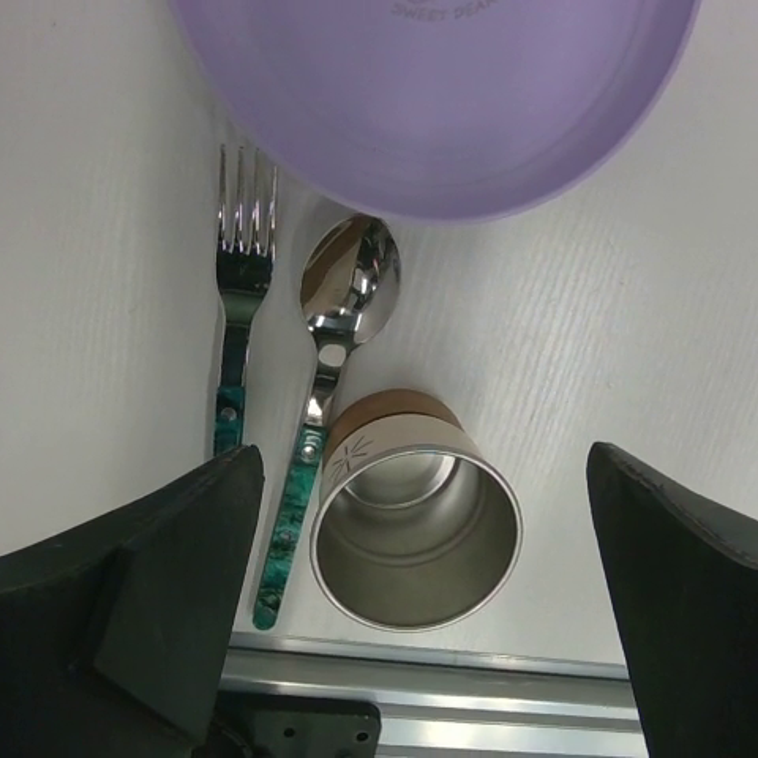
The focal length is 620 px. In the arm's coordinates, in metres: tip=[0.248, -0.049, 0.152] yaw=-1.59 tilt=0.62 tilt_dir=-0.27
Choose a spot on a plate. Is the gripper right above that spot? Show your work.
Plate: at (416, 109)
Where the gripper would land: (374, 341)
Offset right in the picture ≈ 0.020 m
Offset up in the picture ≈ 0.097 m
Picture right, in the arm's axes = (cos(yaw), sin(yaw)) = (cos(-1.59), sin(-1.59)) = (-0.019, -1.000)
Picture up, in the arm's axes = (-sin(yaw), cos(yaw)) = (1.000, -0.019)
Move = offset right × picture right + offset up × picture up = 0.020 × (-0.019, -1.000) + 0.097 × (1.000, -0.019) = (0.097, -0.022) m
Target = tip + move = (0.248, -0.049) + (0.097, -0.022) = (0.345, -0.071) m
Length of the move = √(0.097² + (-0.022)²) = 0.099 m
Lined up (within 0.02 m)? 0.099 ≥ 0.02, so no
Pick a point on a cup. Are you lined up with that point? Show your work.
Cup: at (419, 525)
Where the gripper would land: (374, 341)
Offset right in the picture ≈ 0.017 m
Offset up in the picture ≈ -0.085 m
Picture right, in the arm's axes = (cos(yaw), sin(yaw)) = (cos(-1.59), sin(-1.59)) = (-0.019, -1.000)
Picture up, in the arm's axes = (-sin(yaw), cos(yaw)) = (1.000, -0.019)
Move = offset right × picture right + offset up × picture up = 0.017 × (-0.019, -1.000) + (-0.085) × (1.000, -0.019) = (-0.085, -0.015) m
Target = tip + move = (0.248, -0.049) + (-0.085, -0.015) = (0.163, -0.064) m
Length of the move = √((-0.085)² + (-0.015)²) = 0.086 m
Lined up (within 0.02 m)? 0.086 ≥ 0.02, so no
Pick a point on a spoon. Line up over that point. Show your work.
Spoon: at (349, 291)
Where the gripper would land: (374, 341)
Offset right in the picture ≈ -0.011 m
Offset up in the picture ≈ 0.026 m
Picture right, in the arm's axes = (cos(yaw), sin(yaw)) = (cos(-1.59), sin(-1.59)) = (-0.019, -1.000)
Picture up, in the arm's axes = (-sin(yaw), cos(yaw)) = (1.000, -0.019)
Move = offset right × picture right + offset up × picture up = -0.011 × (-0.019, -1.000) + 0.026 × (1.000, -0.019) = (0.026, 0.011) m
Target = tip + move = (0.248, -0.049) + (0.026, 0.011) = (0.274, -0.038) m
Length of the move = √(0.026² + 0.011²) = 0.028 m
Already lined up (within 0.02 m)? 0.028 ≥ 0.02, so no
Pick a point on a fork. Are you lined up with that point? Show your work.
Fork: at (243, 259)
Where the gripper would land: (374, 341)
Offset right in the picture ≈ -0.054 m
Offset up in the picture ≈ 0.038 m
Picture right, in the arm's axes = (cos(yaw), sin(yaw)) = (cos(-1.59), sin(-1.59)) = (-0.019, -1.000)
Picture up, in the arm's axes = (-sin(yaw), cos(yaw)) = (1.000, -0.019)
Move = offset right × picture right + offset up × picture up = -0.054 × (-0.019, -1.000) + 0.038 × (1.000, -0.019) = (0.039, 0.053) m
Target = tip + move = (0.248, -0.049) + (0.039, 0.053) = (0.287, 0.004) m
Length of the move = √(0.039² + 0.053²) = 0.066 m
Lined up (within 0.02 m)? 0.066 ≥ 0.02, so no
